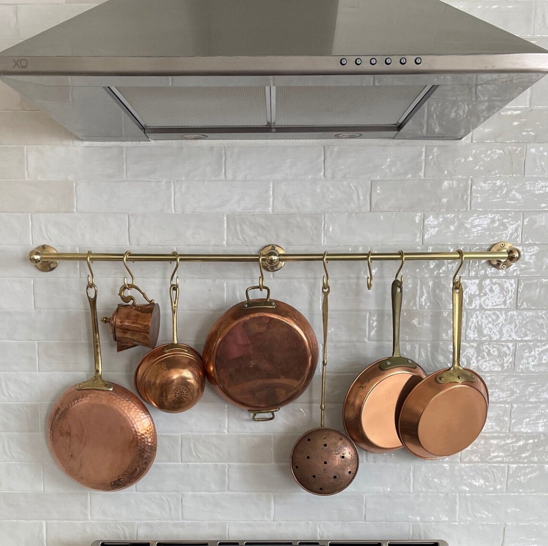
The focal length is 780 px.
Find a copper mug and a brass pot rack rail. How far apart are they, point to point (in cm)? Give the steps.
Copper mug: at (134, 325), depth ≈ 153.2 cm
Brass pot rack rail: at (268, 257), depth ≈ 155.3 cm
Offset in the image plane ≈ 29.4 cm
Depth offset = 155.3 − 153.2 = 2.1 cm
Distance = √(offset in the image plane² + depth offset²) = √(29.4² + 2.1²) = 29.5 cm
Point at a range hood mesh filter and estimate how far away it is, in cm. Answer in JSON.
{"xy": [198, 106], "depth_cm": 138.7}
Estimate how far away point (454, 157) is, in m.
1.600
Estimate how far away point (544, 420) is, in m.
1.651
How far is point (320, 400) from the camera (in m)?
1.643
